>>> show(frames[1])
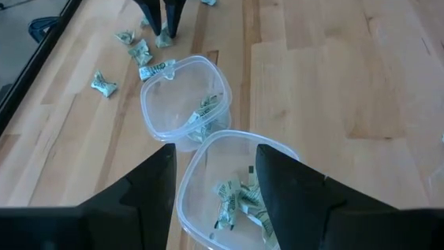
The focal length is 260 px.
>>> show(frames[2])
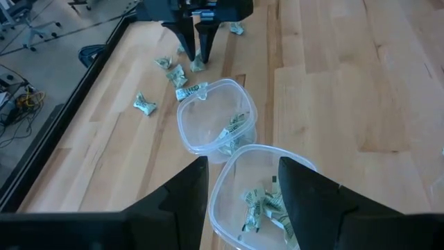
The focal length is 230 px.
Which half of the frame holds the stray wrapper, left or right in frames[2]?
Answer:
left
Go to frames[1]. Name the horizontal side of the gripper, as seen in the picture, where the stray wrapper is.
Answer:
left
